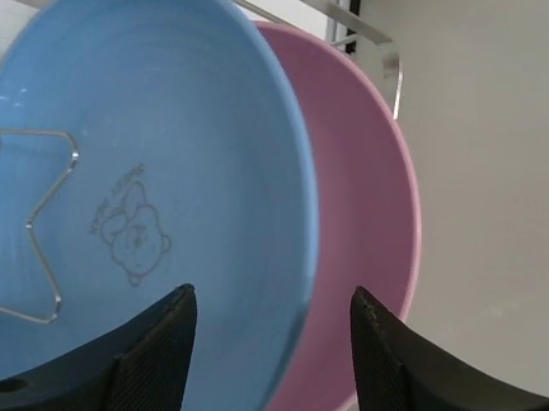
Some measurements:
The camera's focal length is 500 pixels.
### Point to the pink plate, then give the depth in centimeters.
[362, 222], 20.7 centimeters

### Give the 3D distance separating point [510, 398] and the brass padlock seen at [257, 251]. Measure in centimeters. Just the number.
No brass padlock in view.

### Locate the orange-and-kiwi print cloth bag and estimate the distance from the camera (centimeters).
Orange-and-kiwi print cloth bag not found.

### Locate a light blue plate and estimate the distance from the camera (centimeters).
[140, 211], 20.3 centimeters

